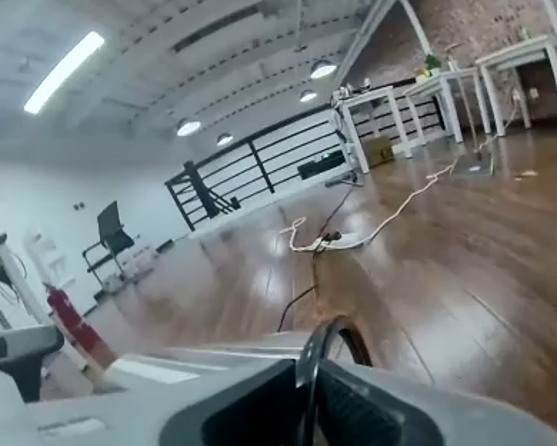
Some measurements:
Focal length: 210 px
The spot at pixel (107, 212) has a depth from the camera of 2342 mm.
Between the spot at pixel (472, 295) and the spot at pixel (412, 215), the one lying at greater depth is the spot at pixel (412, 215).
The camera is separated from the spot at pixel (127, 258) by 3208 mm.
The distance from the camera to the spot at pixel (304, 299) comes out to 578 mm.
